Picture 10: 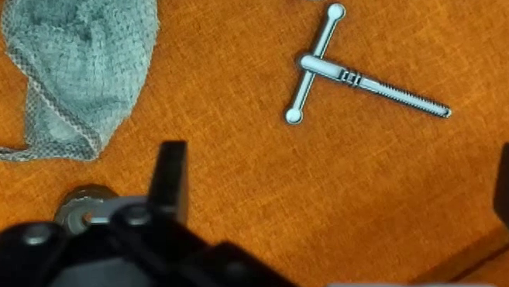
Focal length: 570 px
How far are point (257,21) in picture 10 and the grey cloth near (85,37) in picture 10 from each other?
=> Close to 15.2 cm.
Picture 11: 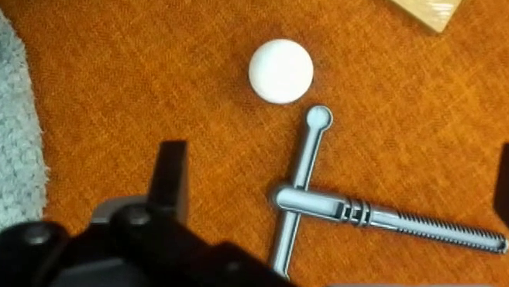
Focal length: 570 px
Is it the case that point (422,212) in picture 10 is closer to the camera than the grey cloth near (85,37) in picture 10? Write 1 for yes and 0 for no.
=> 0
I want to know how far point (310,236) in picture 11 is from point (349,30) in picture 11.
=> It's about 13.1 cm.
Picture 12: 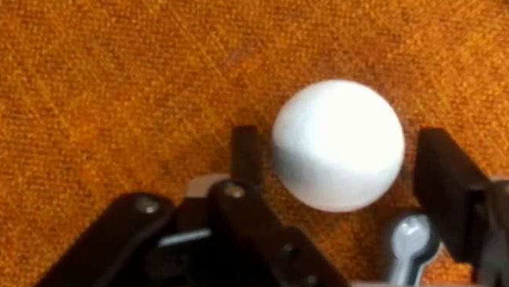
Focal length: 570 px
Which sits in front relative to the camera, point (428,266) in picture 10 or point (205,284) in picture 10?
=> Point (205,284) in picture 10 is nearer.
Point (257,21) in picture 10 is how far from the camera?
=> It's 50.9 cm away.
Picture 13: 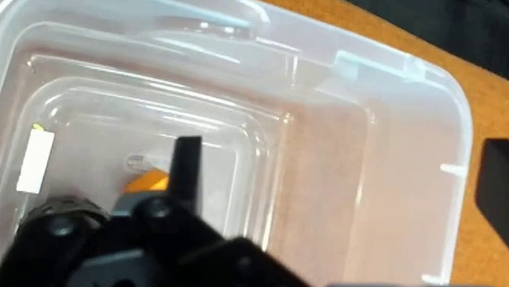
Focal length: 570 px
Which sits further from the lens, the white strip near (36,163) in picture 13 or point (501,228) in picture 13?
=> I think the white strip near (36,163) in picture 13.
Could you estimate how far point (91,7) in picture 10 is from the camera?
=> It's roughly 47.0 cm from the lens.
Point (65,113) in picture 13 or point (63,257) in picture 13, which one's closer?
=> Point (63,257) in picture 13 is closer to the camera.
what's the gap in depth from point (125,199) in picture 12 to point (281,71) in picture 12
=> Looks like 6.6 cm.
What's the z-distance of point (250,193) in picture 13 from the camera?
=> Estimated at 41.9 cm.
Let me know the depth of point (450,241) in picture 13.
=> 32.5 cm or so.
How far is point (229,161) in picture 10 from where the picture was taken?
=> Close to 53.3 cm.
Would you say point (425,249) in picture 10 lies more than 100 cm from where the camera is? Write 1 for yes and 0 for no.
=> 0
